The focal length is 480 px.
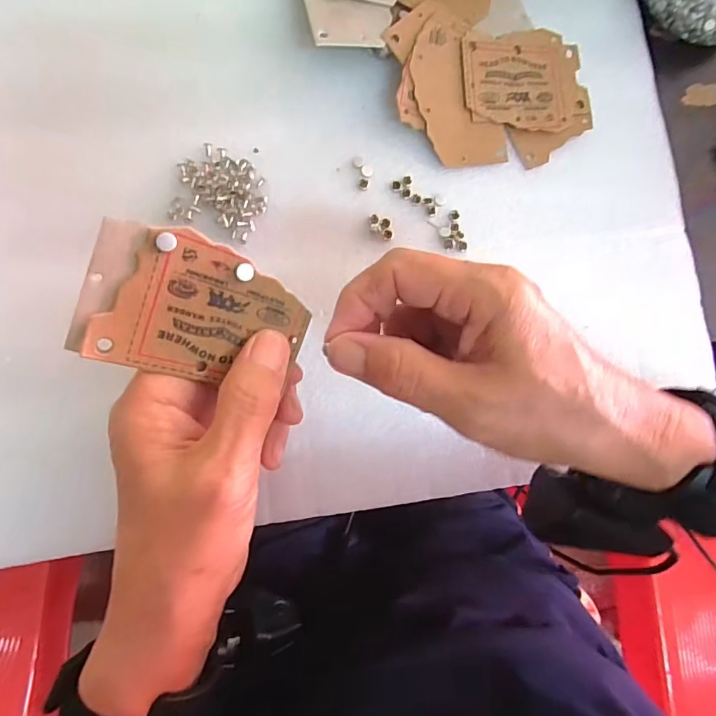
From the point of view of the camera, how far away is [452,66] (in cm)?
28.7

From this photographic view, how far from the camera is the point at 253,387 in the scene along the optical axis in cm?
18.2

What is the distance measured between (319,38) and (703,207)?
26.9 centimetres

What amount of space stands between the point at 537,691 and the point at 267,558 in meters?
0.19

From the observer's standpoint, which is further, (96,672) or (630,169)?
(630,169)

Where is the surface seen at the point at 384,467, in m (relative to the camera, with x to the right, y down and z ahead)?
(0.015, 0.060, 0.266)

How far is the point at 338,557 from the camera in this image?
14.31 inches

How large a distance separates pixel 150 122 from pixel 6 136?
0.246 feet

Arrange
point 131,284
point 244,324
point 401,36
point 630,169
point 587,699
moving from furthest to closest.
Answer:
point 630,169 > point 401,36 > point 587,699 > point 244,324 > point 131,284

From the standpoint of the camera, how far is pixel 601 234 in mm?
303

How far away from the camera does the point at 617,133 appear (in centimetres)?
30.7

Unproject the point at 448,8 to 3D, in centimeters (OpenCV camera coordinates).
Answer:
(5.5, -21.1, 29.1)

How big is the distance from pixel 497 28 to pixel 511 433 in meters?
0.27

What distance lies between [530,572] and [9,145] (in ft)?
1.41

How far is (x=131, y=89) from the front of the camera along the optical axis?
0.28m

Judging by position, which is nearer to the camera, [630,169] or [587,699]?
[587,699]

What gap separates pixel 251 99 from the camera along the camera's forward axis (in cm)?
28.2

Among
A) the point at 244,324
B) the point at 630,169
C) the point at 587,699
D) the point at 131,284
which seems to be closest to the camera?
the point at 131,284

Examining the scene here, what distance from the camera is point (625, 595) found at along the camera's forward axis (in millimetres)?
592

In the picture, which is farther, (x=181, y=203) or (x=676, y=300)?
(x=676, y=300)

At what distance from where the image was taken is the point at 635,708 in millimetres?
270

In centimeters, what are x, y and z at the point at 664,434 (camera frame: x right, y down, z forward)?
(11.5, 2.9, 18.1)

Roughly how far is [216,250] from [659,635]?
2.167 feet
